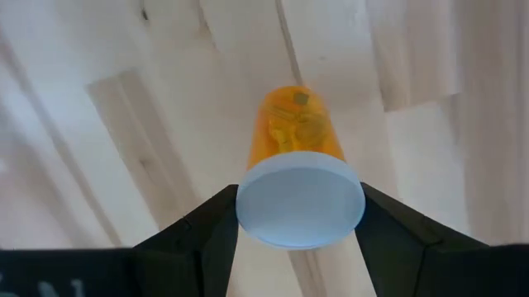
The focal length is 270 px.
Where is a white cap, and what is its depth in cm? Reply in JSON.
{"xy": [300, 193], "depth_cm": 9.0}
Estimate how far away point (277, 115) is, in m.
0.121
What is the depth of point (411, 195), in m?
0.184
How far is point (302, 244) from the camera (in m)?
0.101
